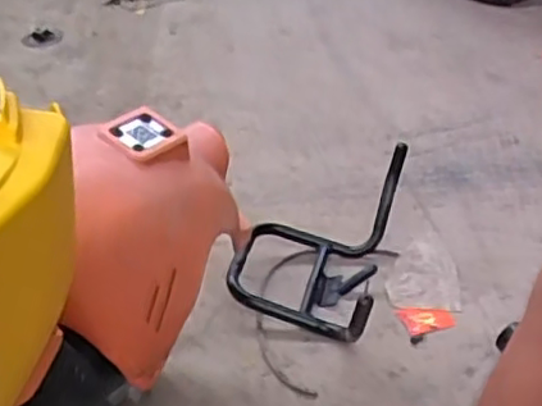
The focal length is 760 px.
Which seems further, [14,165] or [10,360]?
[10,360]

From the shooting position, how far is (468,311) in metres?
1.036

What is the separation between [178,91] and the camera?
1572 millimetres

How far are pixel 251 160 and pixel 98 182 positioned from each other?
76.5 cm

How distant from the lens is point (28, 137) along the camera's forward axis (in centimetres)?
36.4

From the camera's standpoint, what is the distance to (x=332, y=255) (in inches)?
44.41

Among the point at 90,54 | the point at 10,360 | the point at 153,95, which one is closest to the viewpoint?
the point at 10,360

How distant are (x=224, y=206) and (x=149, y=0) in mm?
1371

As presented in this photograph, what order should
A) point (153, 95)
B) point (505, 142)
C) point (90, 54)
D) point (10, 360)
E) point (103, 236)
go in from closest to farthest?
point (10, 360) < point (103, 236) < point (505, 142) < point (153, 95) < point (90, 54)

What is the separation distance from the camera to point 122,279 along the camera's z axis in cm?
61.6

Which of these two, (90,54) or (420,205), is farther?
(90,54)

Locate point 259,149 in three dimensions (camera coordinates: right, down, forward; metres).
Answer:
(-0.018, -0.096, 1.407)

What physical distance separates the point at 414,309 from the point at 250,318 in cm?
22.6

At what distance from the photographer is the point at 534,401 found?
20.49 inches

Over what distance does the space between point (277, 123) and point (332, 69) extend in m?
0.239

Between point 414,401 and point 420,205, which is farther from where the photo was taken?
point 420,205

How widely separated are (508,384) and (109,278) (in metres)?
0.319

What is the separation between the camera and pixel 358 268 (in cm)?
110.7

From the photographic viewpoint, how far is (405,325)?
100.6 centimetres

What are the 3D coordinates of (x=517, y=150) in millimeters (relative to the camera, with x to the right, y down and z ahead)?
(453, -96, 1384)

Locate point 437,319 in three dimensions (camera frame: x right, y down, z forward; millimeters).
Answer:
(228, 159, 1021)

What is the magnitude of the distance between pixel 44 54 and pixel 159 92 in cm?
32.5

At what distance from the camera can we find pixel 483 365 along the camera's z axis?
952 millimetres
